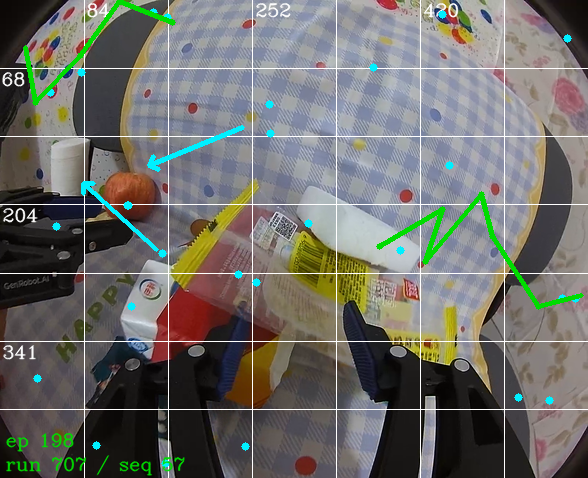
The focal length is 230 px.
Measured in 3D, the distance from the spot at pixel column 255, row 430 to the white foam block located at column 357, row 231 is 164 mm.
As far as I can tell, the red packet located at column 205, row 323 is 116 mm from the camera.
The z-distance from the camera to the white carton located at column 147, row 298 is 118 mm.
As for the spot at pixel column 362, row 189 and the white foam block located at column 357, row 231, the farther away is the spot at pixel column 362, row 189.
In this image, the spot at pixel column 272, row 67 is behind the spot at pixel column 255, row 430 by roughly 57 mm.
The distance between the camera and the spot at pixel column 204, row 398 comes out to 61 mm.
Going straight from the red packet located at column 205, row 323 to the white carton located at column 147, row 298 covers 43 mm.
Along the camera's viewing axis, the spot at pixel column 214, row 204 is 256 mm out.
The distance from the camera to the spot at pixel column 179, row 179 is 251 mm.
